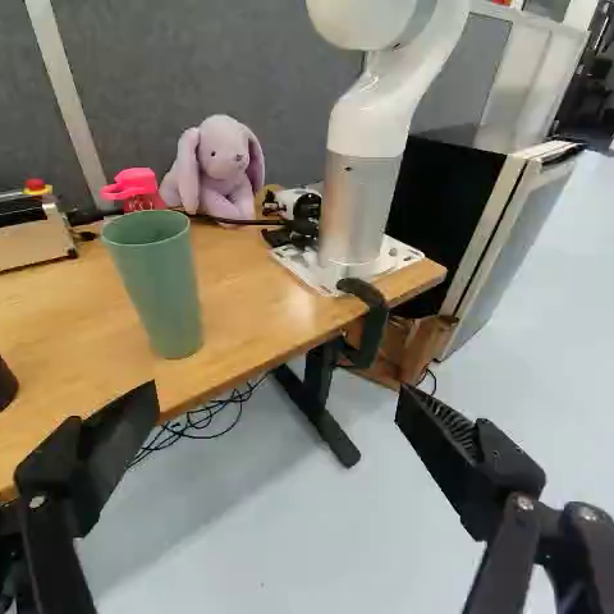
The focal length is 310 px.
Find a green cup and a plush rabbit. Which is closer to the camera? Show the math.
Green cup: pixel (163, 287), depth: about 31.1 cm
Plush rabbit: pixel (214, 175), depth: about 62.0 cm
Compare the depths: 31.1 < 62.0
Closer: green cup
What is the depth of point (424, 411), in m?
0.150
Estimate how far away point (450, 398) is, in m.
1.141
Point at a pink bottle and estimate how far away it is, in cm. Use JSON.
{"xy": [134, 186], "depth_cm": 42.7}
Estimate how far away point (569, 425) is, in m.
1.054
